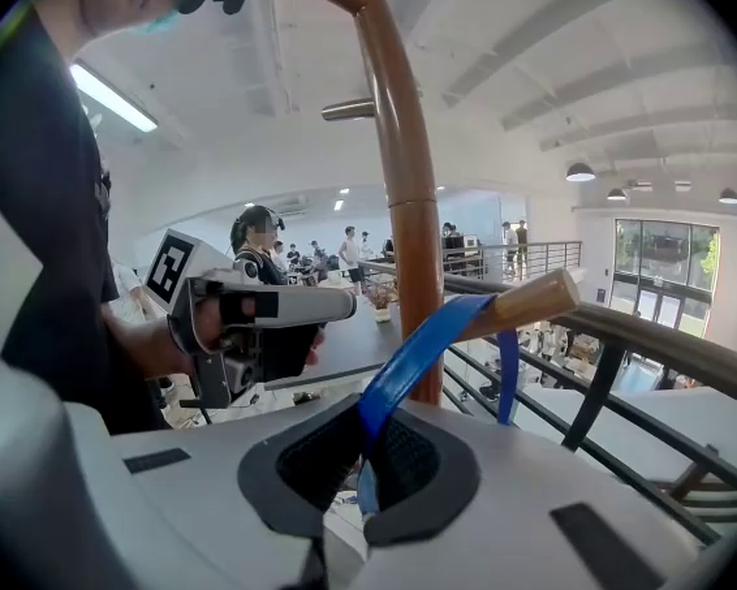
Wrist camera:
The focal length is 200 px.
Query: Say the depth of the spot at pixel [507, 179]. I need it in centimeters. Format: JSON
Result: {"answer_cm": 332}
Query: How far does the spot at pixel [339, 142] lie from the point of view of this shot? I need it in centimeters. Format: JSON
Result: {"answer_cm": 248}
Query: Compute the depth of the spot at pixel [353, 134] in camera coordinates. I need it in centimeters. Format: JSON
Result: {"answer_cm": 249}
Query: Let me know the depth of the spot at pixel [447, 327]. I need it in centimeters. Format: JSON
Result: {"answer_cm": 10}
